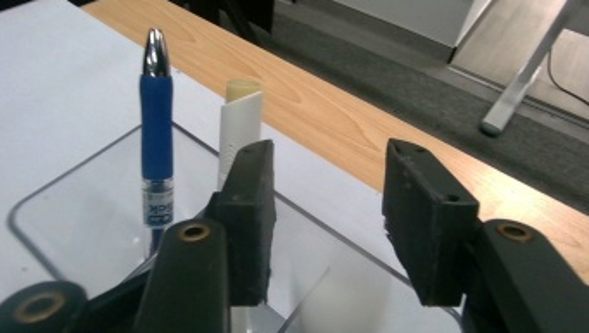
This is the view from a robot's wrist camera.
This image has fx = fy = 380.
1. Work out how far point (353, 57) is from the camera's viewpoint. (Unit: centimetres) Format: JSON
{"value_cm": 150.9}
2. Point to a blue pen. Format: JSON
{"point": [158, 138]}
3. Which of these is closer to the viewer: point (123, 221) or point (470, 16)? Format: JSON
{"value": "point (123, 221)"}
